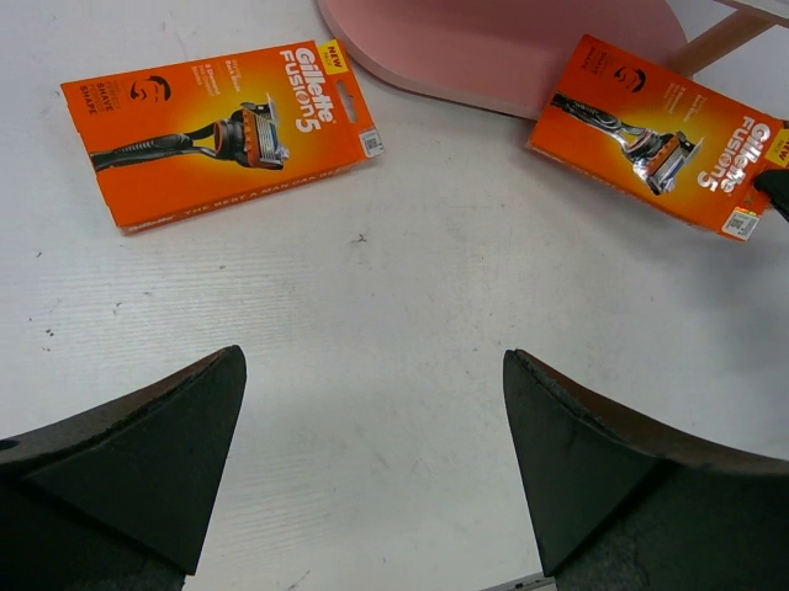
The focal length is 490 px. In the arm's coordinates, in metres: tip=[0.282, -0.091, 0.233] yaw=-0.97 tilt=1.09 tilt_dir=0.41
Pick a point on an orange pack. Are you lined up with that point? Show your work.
Orange pack: pixel (192, 138)
Going straight down, the gripper lands at: (284, 371)
Offset right in the image ≈ -0.073 m
Offset up in the image ≈ 0.155 m
Image right, in the arm's axes = (cos(yaw), sin(yaw)) = (cos(-0.97), sin(-0.97)) = (0.565, -0.825)
Image up, in the arm's axes = (-sin(yaw), cos(yaw)) = (0.825, 0.565)
Move = offset right * image right + offset up * image up = -0.073 * (0.565, -0.825) + 0.155 * (0.825, 0.565) = (0.087, 0.148) m
New position = tip + move = (0.282, -0.091) + (0.087, 0.148) = (0.369, 0.057) m
Distance to move = sqrt(0.087^2 + 0.148^2) = 0.172 m
Lined up (within 0.02 m)? 0.172 >= 0.02, so no
